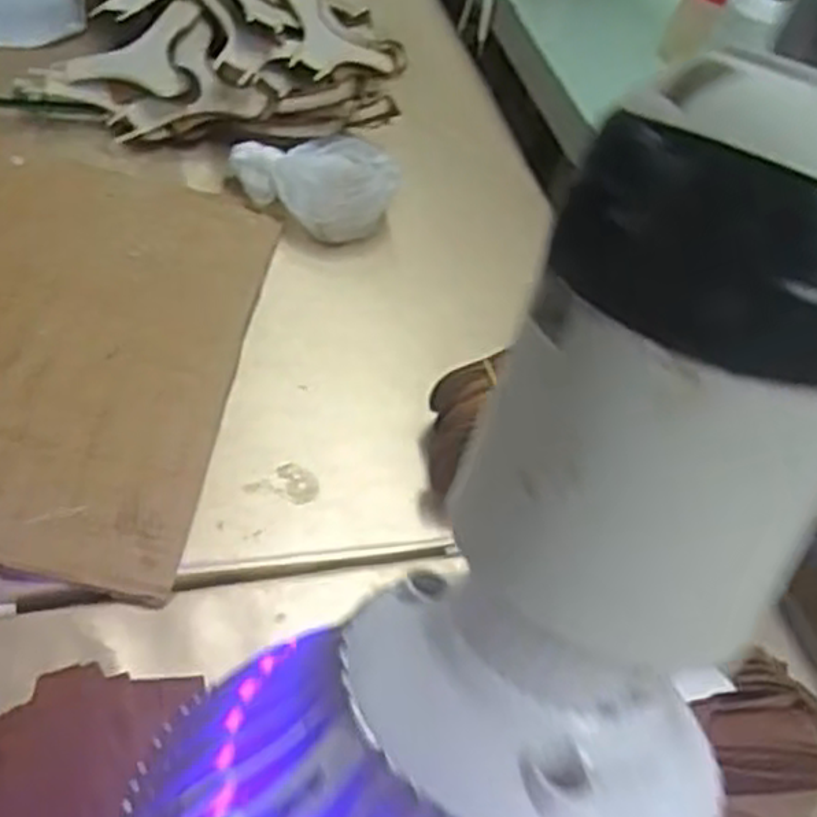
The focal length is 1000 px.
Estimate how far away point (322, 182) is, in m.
0.633
